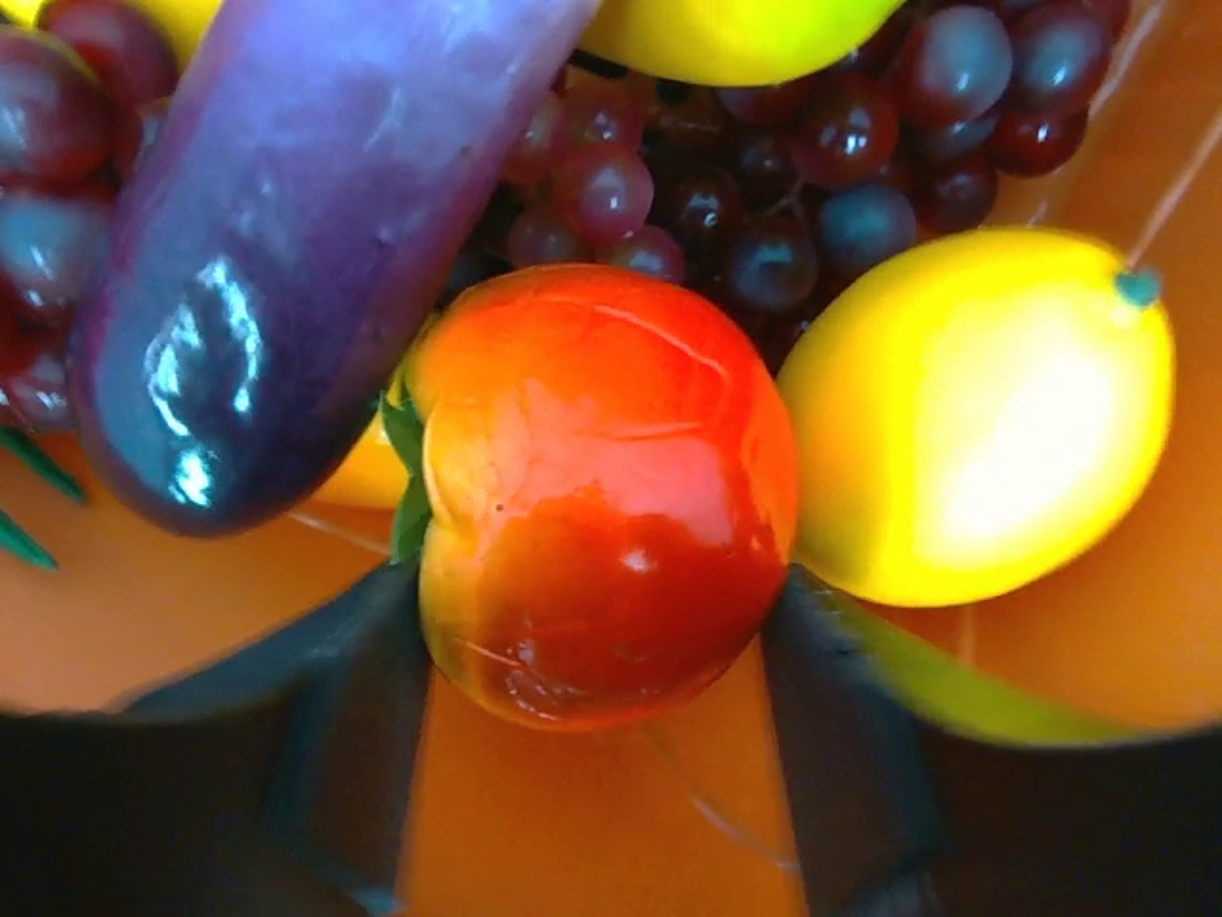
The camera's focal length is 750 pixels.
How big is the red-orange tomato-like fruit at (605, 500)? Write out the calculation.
Actual size: about 6.8 cm
Endpoints: (590, 265), (621, 722)
Apparent size = sqrt((621 - 590)^2 + (722 - 265)^2) = 458 px
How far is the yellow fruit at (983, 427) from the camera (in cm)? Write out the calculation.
Actual size: about 6.4 cm
Endpoints: (962, 236), (1002, 593)
Apparent size = sqrt((1002 - 962)^2 + (593 - 236)^2) = 359 px
Depth = focal length * actual size / apparent size = 750 * 6.4 / 359 = 13.4 cm
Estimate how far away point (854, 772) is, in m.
0.082
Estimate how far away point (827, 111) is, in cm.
14.2
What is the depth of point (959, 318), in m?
0.124
